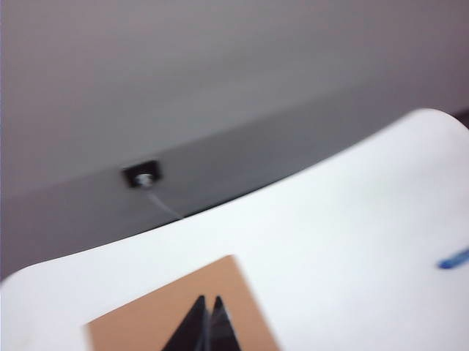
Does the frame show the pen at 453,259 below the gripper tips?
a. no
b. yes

a

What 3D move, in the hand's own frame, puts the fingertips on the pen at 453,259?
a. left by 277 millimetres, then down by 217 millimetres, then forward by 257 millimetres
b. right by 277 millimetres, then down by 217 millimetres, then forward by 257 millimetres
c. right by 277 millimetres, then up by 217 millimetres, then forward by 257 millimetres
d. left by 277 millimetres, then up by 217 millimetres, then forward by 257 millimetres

b

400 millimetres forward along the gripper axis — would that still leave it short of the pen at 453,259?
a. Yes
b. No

b

